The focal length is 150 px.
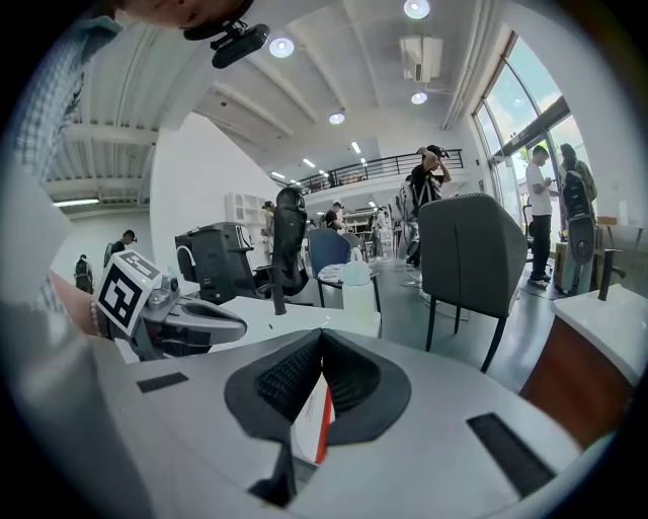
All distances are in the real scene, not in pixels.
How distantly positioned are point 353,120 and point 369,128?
0.661 metres

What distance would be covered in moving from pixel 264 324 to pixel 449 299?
719mm

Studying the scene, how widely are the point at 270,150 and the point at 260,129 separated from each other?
3.284ft

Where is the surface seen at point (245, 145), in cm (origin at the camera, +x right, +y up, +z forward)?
(-331.0, 456.6, 508.8)

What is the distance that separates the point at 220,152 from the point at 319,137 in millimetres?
4281

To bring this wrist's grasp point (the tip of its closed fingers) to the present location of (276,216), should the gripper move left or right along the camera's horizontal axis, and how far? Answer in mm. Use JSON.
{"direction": "left", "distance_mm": 322}

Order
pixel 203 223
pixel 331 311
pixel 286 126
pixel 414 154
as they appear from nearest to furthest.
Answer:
pixel 331 311
pixel 203 223
pixel 414 154
pixel 286 126

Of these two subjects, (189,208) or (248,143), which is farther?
(248,143)

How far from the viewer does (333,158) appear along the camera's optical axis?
18.171 feet

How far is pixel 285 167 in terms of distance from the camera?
600.4cm

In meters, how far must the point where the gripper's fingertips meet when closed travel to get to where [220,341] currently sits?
0.142

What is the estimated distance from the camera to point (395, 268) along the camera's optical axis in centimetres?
277.1

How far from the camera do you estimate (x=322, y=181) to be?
5971 millimetres

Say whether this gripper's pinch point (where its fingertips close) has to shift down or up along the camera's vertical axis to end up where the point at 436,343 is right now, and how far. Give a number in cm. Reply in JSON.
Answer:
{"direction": "down", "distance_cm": 51.5}

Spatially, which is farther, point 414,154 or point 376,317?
point 414,154

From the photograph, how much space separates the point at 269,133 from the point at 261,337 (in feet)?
23.933

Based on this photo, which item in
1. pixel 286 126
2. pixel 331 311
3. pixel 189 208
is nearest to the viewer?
pixel 331 311

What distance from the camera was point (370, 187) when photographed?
4.934 metres

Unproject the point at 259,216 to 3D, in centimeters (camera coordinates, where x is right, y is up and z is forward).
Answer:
(-150.5, 90.0, 328.1)

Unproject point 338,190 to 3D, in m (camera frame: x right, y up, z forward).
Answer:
(0.492, 2.450, 5.427)

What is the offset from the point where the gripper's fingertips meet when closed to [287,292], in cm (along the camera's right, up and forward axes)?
(-29.0, -23.1, 103.7)

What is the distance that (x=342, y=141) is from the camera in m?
5.075

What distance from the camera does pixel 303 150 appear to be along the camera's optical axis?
5.523 m

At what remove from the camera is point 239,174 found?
9.404 ft

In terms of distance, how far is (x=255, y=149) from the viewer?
5.387 meters

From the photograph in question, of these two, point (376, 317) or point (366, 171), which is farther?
point (366, 171)

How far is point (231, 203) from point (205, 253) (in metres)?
1.626
